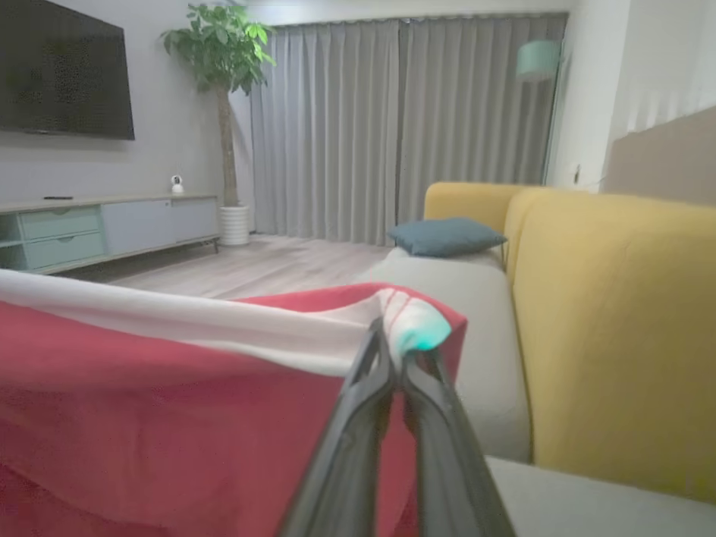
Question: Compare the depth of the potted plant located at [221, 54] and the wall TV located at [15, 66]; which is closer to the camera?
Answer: the wall TV

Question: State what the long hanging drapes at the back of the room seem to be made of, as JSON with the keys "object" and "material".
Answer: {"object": "curtains", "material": "fabric"}

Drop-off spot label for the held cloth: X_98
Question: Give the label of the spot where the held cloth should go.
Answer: X_98

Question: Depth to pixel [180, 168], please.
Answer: 3.34 m

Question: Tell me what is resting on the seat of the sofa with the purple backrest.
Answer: The sofa's backrest is yellow, not purple, and a blue-grey cushion is resting on its seat.

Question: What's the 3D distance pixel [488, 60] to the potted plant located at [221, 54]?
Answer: 2.30 m

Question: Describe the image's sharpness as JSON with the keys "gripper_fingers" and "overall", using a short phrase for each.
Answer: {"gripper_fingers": "blurry", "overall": "somewhat soft"}

